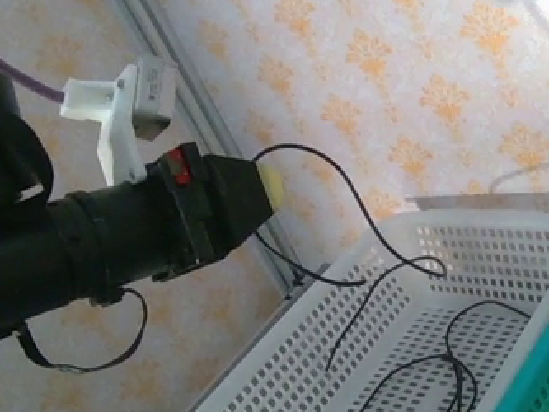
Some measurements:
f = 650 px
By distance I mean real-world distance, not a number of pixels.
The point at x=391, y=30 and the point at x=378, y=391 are 0.359 metres apart.
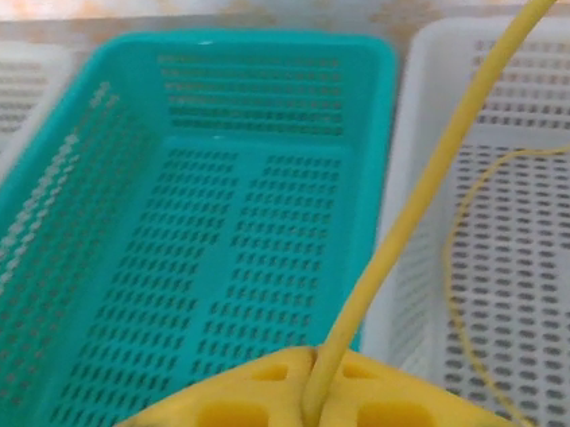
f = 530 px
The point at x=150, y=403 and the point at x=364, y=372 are 0.331 metres apart.
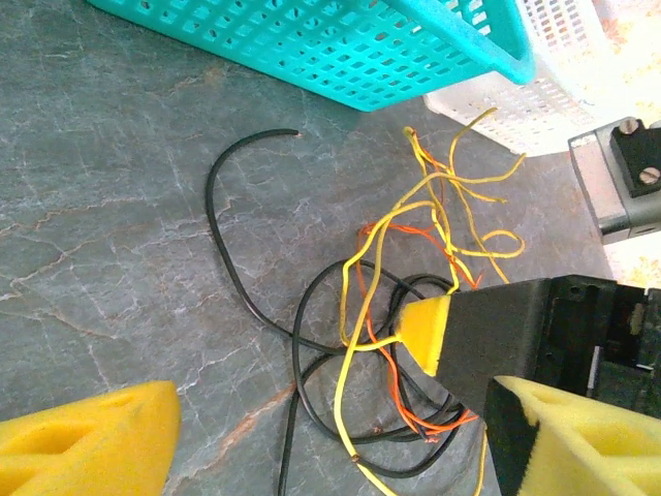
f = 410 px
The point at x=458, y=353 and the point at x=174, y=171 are 0.148 metres apart.
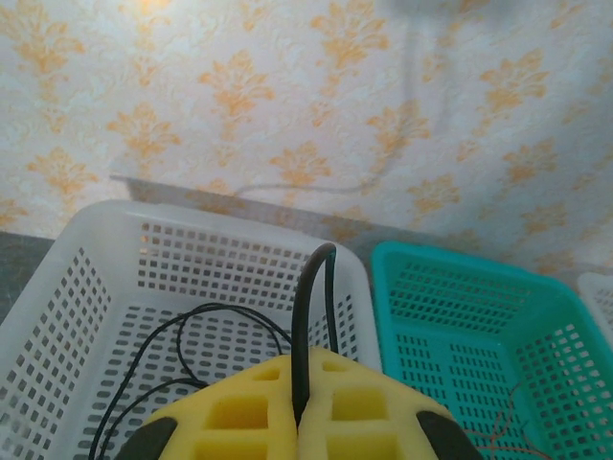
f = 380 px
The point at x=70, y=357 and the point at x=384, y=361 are 0.250 metres apart.
